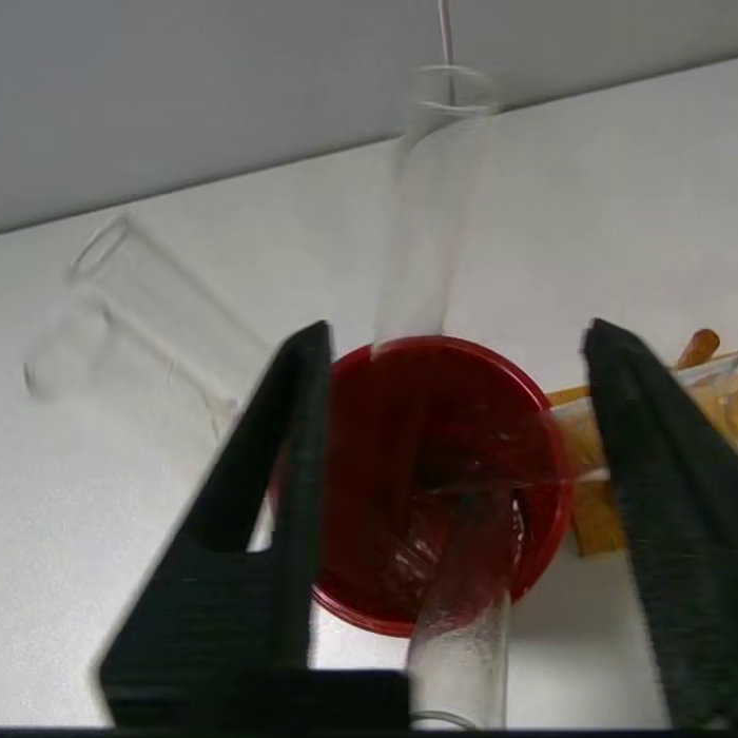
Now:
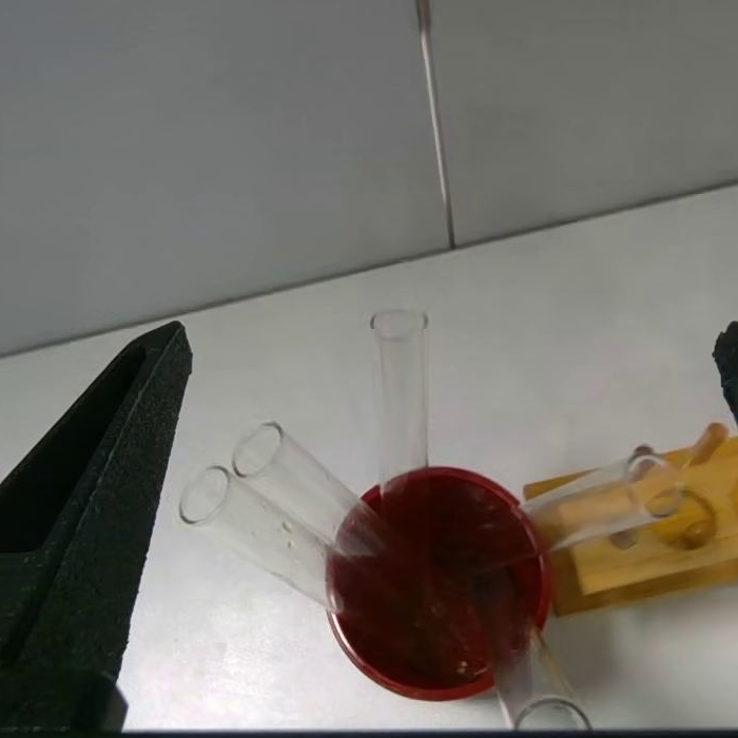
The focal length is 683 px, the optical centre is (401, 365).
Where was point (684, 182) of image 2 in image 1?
[736, 39]
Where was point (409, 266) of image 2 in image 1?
[399, 143]
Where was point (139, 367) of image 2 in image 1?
on the gripper
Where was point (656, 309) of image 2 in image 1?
[701, 189]
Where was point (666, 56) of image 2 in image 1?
out of view
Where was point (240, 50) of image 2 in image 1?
out of view
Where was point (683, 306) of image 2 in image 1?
[735, 185]
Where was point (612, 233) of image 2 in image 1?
[646, 101]
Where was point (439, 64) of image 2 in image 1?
out of view
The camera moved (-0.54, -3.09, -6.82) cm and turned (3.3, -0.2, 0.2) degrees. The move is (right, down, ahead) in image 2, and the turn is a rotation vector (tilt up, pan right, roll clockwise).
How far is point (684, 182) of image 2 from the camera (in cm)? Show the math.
In image 1: (736, 39)
Lens distortion: small
Without the rotation = (736, 39) rotated by (-3.3, 0.2, -0.2) degrees = (729, 84)
Disparity in y = 84 − 182 = -98 px
Pixels from centre = 84 − 365 = -281 px
Depth = (focal length × move down − pixels from centre × move ahead) / disparity = (683 × (-3.09) − (-281) × (-6.82)) / (-98) = (-2110.47 − 1916.42) / (-98) = -4026.89 / (-98) = 41.1 cm
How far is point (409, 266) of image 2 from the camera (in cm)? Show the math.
In image 1: (399, 143)
Lens distortion: small
Without the rotation = (399, 143) rotated by (-3.3, 0.2, -0.2) degrees = (401, 186)
Disparity in y = 186 − 266 = -80 px
Pixels from centre = 186 − 365 = -179 px
Depth = (focal length × move down − pixels from centre × move ahead) / disparity = (683 × (-3.09) − (-179) × (-6.82)) / (-80) = (-2110.47 − 1220.78) / (-80) = -3331.25 / (-80) = 41.6 cm
